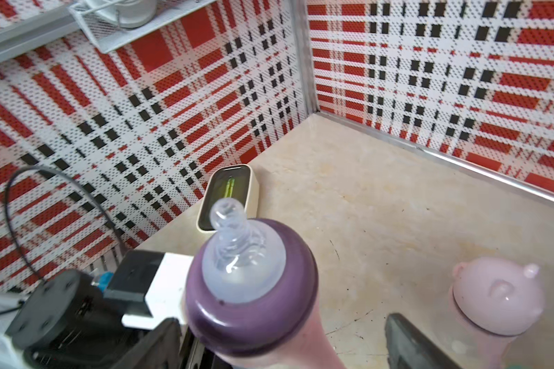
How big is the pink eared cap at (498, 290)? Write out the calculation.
True size ~ 7.3 cm
Opposite edges: (494, 335), (501, 259)
Apparent size = sqrt((501 - 494)**2 + (335 - 259)**2) = 76 px
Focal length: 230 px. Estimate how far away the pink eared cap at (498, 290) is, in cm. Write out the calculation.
Distance from the camera = focal length * true size / apparent size = 230 * 7.3 / 76 = 22.1 cm
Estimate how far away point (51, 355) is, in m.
0.169
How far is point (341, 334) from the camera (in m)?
0.391
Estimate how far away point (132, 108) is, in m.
0.520
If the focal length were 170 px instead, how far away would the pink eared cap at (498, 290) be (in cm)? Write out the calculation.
Distance from the camera = focal length * true size / apparent size = 170 * 7.3 / 76 = 16.3 cm
